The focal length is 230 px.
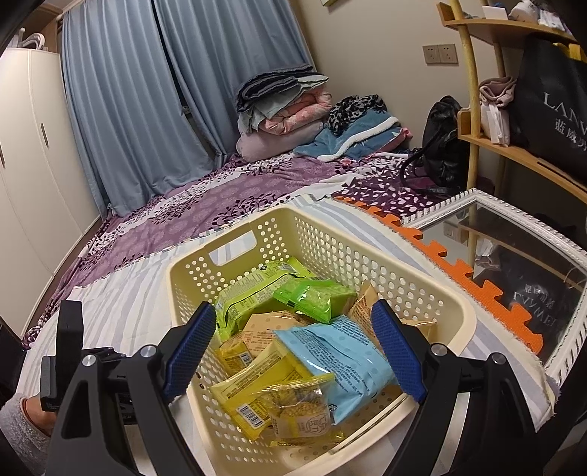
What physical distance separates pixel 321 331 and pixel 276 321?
1.85 inches

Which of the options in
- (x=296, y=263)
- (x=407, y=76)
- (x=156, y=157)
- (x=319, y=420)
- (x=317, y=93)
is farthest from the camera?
(x=156, y=157)

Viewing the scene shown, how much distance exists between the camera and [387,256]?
18.6cm

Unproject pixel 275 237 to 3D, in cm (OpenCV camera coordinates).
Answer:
(-2.6, -0.1, 33.7)

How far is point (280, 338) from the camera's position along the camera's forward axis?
175 millimetres

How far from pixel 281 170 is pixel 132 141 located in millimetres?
1114

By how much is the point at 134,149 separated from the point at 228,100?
2.453 feet

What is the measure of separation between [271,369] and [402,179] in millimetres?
766

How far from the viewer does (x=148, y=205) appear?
1335mm

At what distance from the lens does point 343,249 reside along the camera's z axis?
236 millimetres

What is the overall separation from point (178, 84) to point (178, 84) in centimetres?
1.3

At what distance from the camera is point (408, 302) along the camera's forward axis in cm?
17.7

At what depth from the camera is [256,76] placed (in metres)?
1.048

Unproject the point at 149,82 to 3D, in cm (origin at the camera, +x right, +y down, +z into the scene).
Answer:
(-95.4, -103.3, 105.2)

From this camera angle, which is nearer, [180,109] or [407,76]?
[407,76]

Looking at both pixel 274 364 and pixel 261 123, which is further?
pixel 261 123

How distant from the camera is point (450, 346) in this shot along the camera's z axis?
0.334 feet

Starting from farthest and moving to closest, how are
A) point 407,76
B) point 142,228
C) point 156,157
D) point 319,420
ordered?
point 156,157 → point 142,228 → point 407,76 → point 319,420

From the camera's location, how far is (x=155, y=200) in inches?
54.26

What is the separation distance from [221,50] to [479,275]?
184.6 centimetres

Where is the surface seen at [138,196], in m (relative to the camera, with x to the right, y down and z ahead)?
(-1.075, -0.294, 1.331)

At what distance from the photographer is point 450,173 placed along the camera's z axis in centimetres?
58.3

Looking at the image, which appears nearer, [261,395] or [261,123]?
[261,395]
